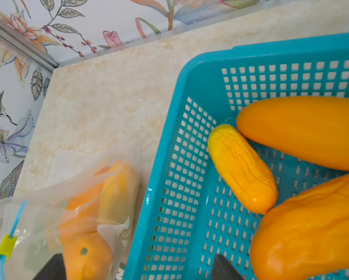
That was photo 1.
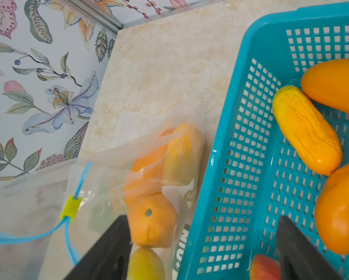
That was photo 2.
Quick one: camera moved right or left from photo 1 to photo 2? left
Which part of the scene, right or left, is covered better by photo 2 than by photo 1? left
